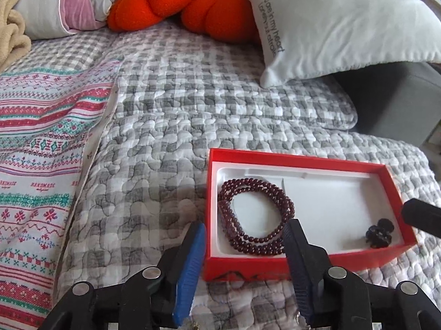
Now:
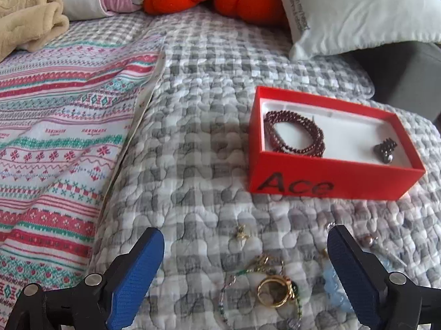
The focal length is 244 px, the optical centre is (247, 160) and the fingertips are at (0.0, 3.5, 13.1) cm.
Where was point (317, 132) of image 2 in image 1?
[286, 206]
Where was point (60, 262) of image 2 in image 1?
out of view
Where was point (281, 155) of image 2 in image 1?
[235, 259]
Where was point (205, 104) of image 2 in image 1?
[155, 160]
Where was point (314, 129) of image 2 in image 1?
[283, 202]
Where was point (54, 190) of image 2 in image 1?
[6, 260]
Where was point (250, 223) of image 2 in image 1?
[206, 319]
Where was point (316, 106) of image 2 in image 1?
[287, 167]
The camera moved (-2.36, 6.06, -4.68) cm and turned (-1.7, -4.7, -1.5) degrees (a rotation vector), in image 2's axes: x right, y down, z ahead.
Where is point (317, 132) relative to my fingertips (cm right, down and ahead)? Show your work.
Same point in image 1: (286, 206)
Lens distortion: small
Without the rotation = (286, 206) rotated by (1.7, 4.7, 1.5) degrees = (305, 201)
Shift in y = 201 - 132 = 69 px
Pixels from centre = 201 - 160 = 41 px
Depth = (focal length * move down - pixels from centre * move ahead) / shift = (244 * 6.06 - 41 * (-4.68)) / 69 = (1478.64 - (-191.88)) / 69 = 1670.52 / 69 = 24.2 cm
Right of the camera: about 7.1 cm
Down from the camera: about -2.9 cm
Offset = (right, down, depth) - fingertips = (7.1, -2.9, 24.2) - (0.0, 3.5, 13.1) = (7.1, -6.4, 11.1) cm
Would the fingertips close on that exact spot? no
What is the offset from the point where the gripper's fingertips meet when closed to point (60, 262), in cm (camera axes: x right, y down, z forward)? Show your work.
Same point in image 1: out of view, so can't triangulate
Depth: about 18.3 cm
Right of the camera: about -19.7 cm
Down from the camera: about 10.7 cm
Offset = (right, down, depth) - fingertips = (-19.7, 10.7, 18.3) - (0.0, 3.5, 13.1) = (-19.7, 7.2, 5.2) cm
Would the fingertips close on that exact spot? no
